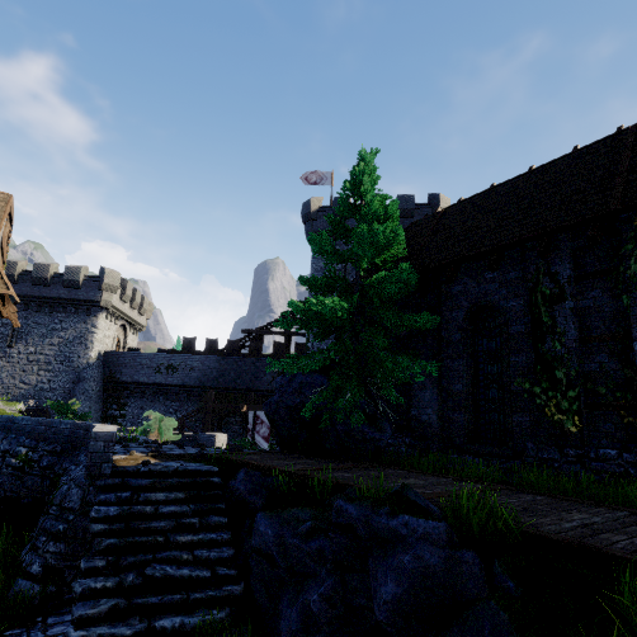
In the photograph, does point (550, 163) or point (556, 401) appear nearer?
point (556, 401)

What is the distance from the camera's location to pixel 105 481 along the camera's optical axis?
7.15 m

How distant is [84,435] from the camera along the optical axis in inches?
387

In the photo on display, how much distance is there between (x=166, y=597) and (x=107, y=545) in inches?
50.7

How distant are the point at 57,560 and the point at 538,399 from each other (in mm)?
10284

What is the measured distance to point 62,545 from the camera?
656cm

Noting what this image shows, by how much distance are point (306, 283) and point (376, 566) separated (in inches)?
357

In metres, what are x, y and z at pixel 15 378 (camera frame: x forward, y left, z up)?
(31.92, 24.26, -4.85)

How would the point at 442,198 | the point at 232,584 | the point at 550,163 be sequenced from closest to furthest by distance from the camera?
the point at 232,584 → the point at 550,163 → the point at 442,198

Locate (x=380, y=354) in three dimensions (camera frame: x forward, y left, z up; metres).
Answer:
(10.49, -1.58, -0.94)

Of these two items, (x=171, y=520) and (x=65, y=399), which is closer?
(x=171, y=520)

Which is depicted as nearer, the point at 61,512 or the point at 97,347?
the point at 61,512

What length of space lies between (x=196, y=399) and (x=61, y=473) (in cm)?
2490

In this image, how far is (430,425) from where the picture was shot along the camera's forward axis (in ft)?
40.0

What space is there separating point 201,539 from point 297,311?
19.6ft

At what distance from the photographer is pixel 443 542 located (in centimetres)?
390

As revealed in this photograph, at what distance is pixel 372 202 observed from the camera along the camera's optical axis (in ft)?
38.4

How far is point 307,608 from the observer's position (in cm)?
468

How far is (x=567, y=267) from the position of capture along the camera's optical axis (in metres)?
9.93

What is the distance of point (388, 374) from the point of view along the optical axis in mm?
10177

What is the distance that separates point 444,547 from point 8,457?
11.2 metres

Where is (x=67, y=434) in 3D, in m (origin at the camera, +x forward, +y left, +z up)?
(10.19, 6.41, -2.97)

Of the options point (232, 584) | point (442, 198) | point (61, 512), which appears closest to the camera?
point (232, 584)
